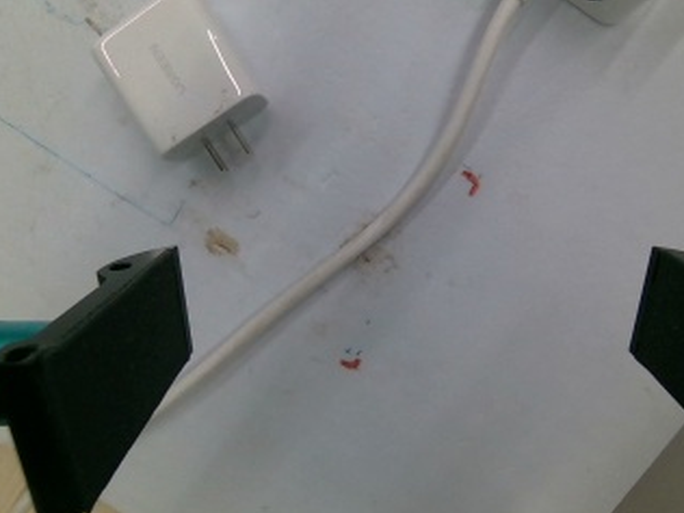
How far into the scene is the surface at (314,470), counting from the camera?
0.218 m
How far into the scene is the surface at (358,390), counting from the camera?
0.212 m
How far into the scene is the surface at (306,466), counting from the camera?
0.218 m
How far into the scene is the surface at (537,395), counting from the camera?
0.205 m
